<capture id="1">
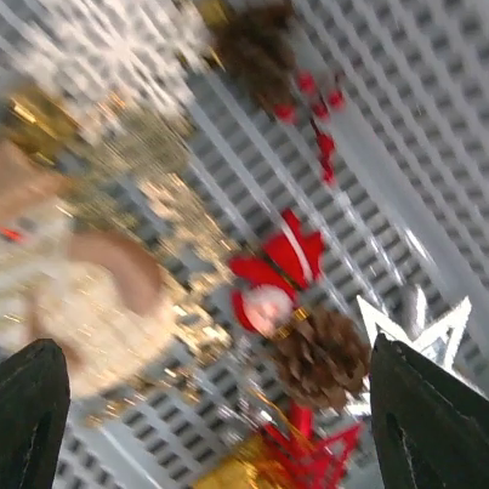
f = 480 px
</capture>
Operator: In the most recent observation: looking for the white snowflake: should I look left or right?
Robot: left
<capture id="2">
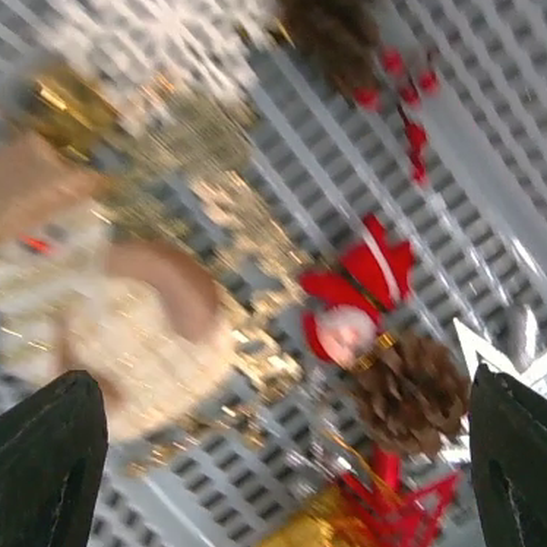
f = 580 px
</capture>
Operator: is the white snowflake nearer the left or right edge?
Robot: left
